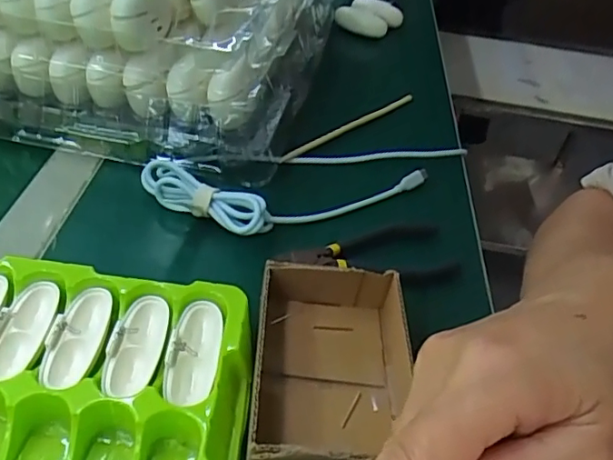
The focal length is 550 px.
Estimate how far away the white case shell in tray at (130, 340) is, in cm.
29.6
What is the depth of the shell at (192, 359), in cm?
29.8
